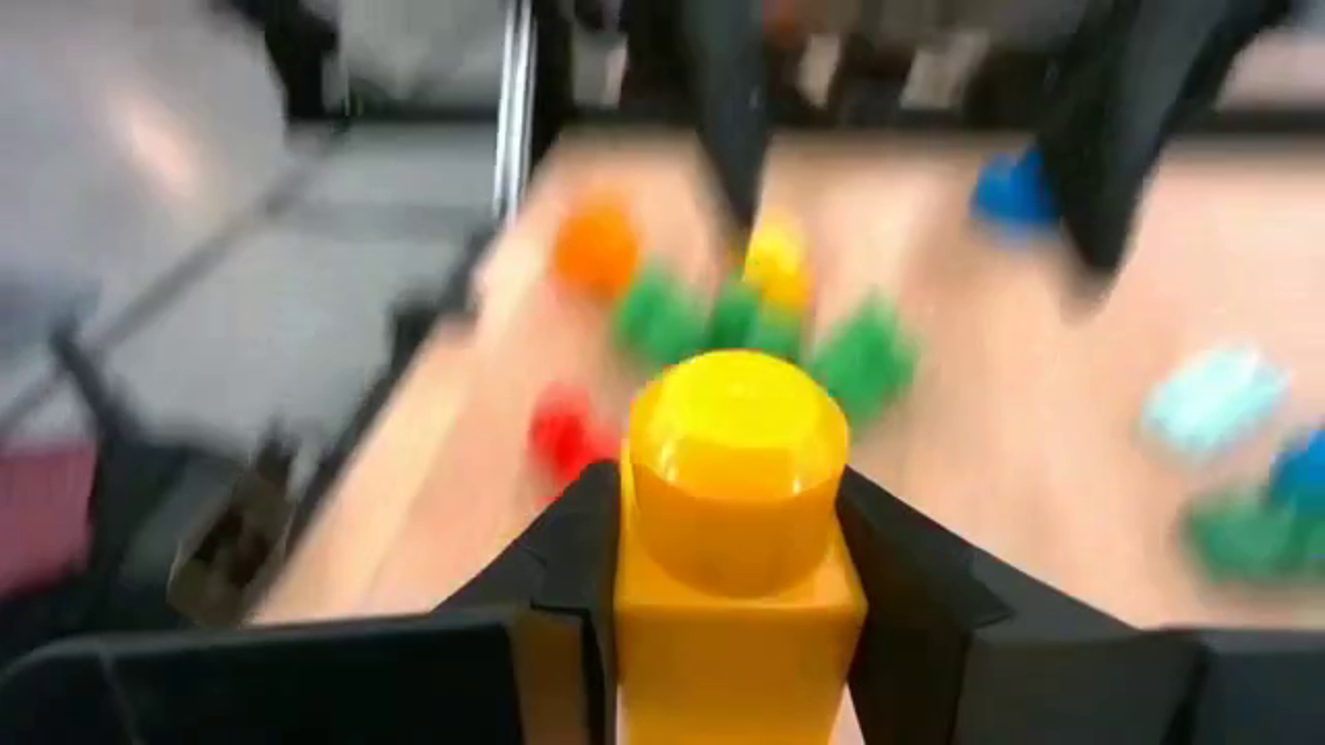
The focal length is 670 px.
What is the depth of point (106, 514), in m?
0.555
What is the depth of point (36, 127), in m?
2.491
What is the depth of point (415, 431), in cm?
35.8
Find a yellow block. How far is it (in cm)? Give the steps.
Location: (775, 276)
Edge pixels: (744, 269), (808, 269)
Apparent size = 808 - 744 = 64 px
Real size ≈ 3.7 cm
Distance from the camera = focal length × real size / apparent size = 670 × 3.7 / 64 = 38.7 cm
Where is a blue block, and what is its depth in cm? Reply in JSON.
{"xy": [1009, 199], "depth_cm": 43.4}
